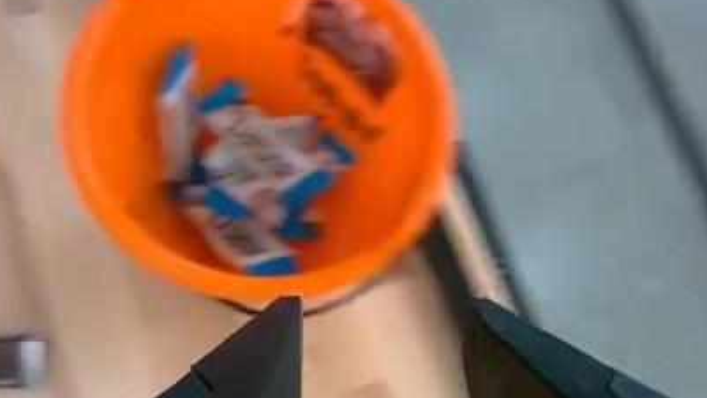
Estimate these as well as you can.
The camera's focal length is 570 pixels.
How far away from the viewer does the orange bucket at column 117, row 148 sit, in cm? A rough figure will do.
27

Distance of the orange bucket at column 117, row 148 relative to the spot at pixel column 556, row 6, in cm? A rough figure will do.
155

How far off is the spot at pixel column 145, row 150 from whoever took this picture, in cm? A rough figure will do.
31

